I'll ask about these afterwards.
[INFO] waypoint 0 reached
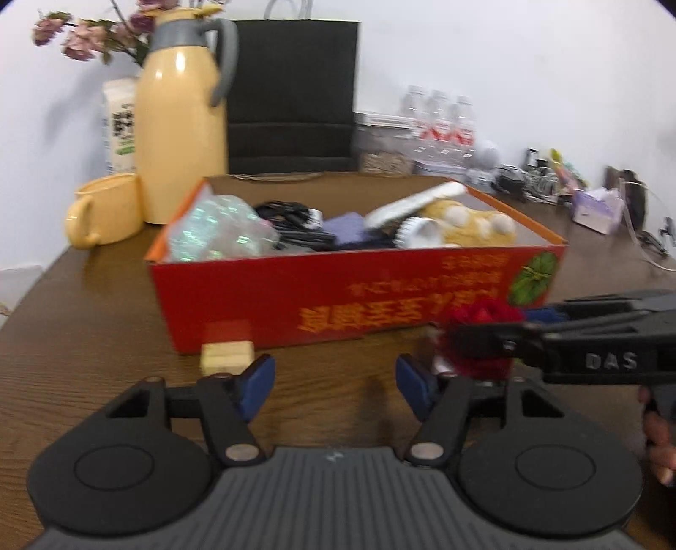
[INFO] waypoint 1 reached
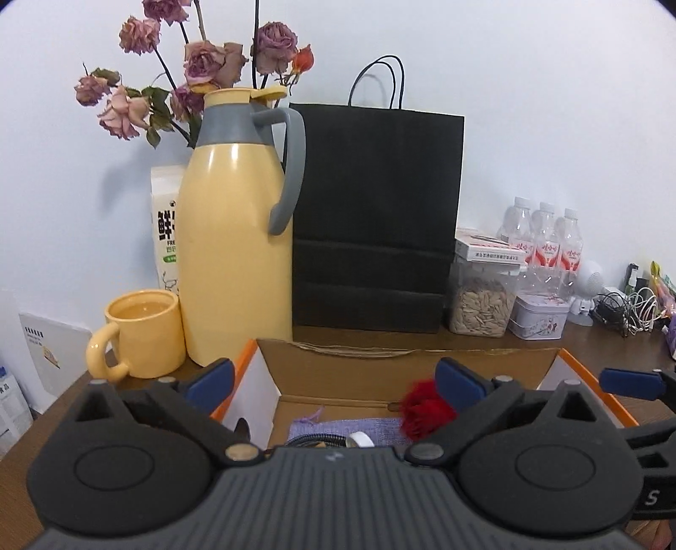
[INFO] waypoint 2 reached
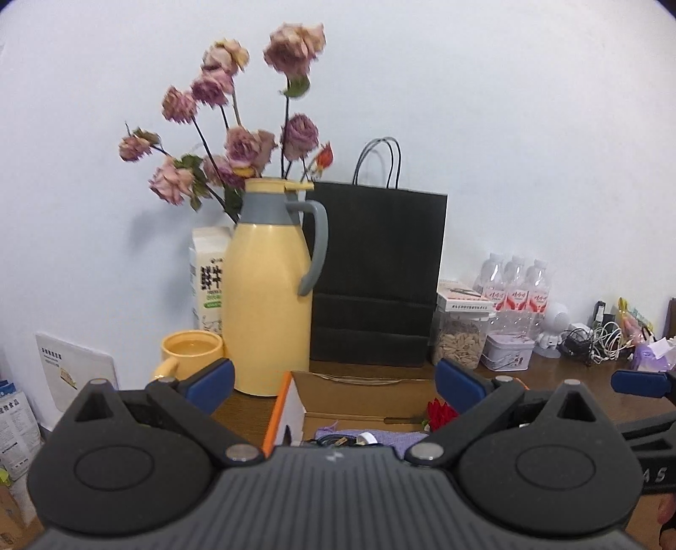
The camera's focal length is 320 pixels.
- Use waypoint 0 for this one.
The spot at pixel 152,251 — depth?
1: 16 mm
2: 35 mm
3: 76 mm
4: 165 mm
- 4
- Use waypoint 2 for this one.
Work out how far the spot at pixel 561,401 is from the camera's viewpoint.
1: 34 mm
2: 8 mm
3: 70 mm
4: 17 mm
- 3
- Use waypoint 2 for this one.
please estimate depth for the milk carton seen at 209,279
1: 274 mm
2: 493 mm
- 2
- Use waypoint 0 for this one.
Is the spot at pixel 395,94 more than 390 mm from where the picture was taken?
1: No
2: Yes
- 2
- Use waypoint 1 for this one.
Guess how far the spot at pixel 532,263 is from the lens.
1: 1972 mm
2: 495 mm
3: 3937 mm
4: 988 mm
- 2
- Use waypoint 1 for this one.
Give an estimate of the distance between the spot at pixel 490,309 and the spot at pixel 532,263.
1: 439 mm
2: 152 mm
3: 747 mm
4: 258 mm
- 2
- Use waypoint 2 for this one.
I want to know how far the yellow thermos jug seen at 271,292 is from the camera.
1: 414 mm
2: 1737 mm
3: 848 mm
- 1
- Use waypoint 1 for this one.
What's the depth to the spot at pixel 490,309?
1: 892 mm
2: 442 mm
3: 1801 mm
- 2
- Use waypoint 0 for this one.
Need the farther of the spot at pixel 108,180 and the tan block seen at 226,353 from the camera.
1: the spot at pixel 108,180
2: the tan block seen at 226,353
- 1
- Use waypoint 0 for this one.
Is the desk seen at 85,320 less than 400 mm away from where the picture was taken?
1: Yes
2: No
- 1
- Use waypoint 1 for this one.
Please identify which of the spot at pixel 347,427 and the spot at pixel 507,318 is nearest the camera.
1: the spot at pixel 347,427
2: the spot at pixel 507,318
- 1
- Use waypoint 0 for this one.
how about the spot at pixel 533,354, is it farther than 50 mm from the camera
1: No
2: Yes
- 2
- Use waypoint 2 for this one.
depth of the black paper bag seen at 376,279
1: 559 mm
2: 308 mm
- 1
